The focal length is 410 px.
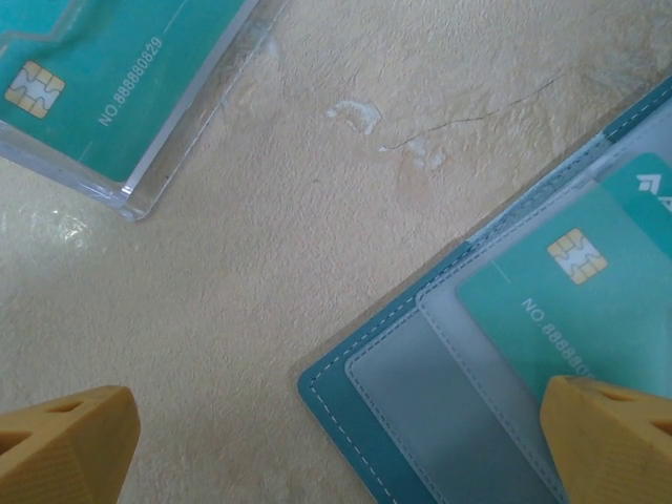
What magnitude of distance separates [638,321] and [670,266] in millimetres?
15

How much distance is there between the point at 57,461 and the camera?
7.0 centimetres

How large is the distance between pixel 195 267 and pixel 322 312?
0.040m

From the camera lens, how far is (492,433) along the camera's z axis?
0.320 feet

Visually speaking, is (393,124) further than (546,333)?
Yes

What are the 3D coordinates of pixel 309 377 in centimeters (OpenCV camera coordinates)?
(-0.6, 3.4, 10.9)

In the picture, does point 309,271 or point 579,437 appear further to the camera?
point 309,271

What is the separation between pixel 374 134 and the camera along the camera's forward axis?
0.115 meters

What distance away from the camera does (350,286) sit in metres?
0.111

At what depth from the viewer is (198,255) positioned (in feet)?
0.390

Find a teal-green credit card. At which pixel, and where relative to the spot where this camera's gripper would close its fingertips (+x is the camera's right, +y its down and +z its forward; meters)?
(588,299), offset (0.058, -0.023, -0.001)

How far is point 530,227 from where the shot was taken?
0.099 m

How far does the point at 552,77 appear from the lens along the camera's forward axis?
0.360 feet

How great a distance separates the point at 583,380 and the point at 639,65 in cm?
8.4

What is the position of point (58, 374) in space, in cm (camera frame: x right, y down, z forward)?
(-8.2, 3.7, 12.1)

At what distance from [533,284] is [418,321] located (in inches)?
1.13

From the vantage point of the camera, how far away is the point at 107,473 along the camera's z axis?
0.084 metres
